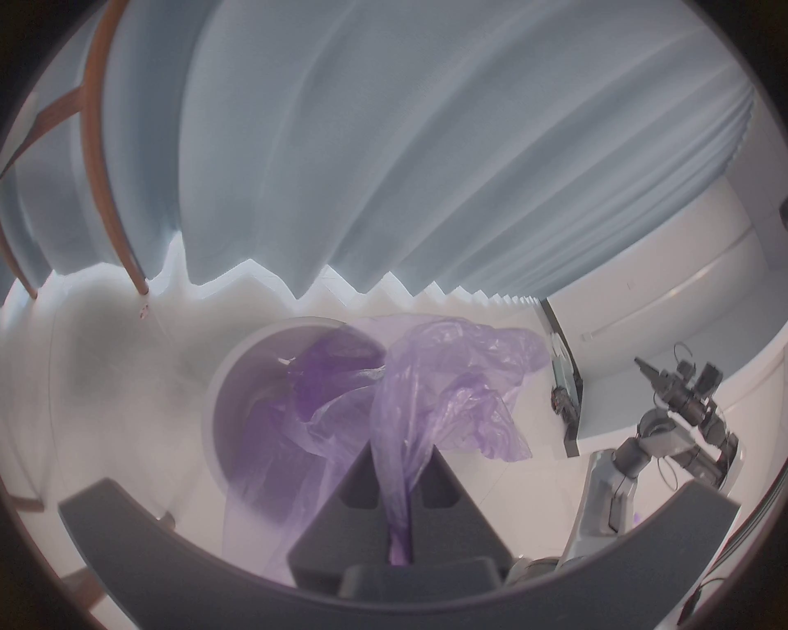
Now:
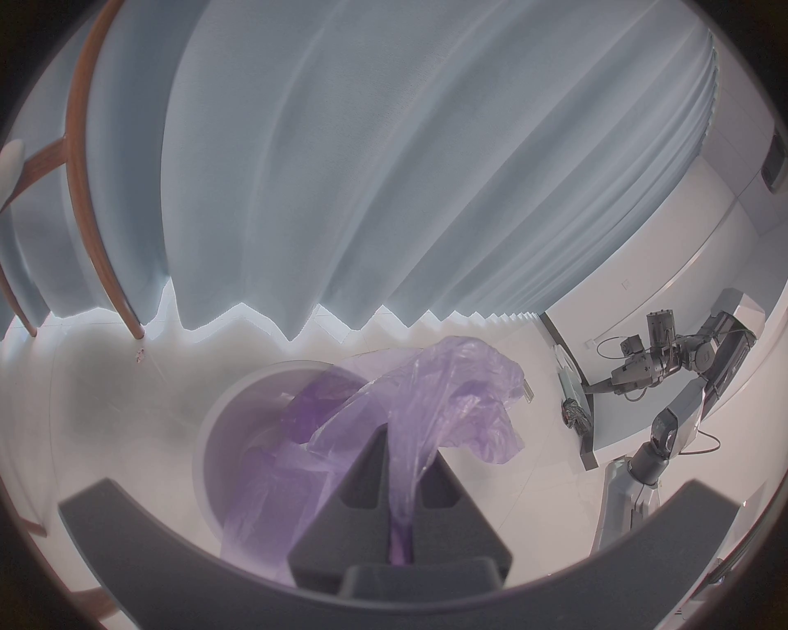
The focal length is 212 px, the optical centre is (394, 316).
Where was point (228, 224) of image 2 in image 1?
[245, 178]
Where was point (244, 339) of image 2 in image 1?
[251, 297]
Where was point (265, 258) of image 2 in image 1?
[279, 215]
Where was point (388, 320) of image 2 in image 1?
[394, 288]
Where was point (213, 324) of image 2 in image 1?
[219, 280]
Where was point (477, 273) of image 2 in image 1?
[486, 251]
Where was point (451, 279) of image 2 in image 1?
[460, 253]
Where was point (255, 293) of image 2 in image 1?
[265, 251]
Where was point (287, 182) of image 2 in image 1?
[309, 139]
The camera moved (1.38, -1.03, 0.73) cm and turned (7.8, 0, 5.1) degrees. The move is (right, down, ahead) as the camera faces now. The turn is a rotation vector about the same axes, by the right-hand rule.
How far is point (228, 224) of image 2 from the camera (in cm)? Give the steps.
Match in image 1: (245, 178)
Lens distortion: too large to triangulate
Estimated depth ~ 24.5 cm
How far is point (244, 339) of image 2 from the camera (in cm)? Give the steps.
Match in image 1: (251, 297)
Lens distortion: too large to triangulate
Estimated depth ~ 43.9 cm
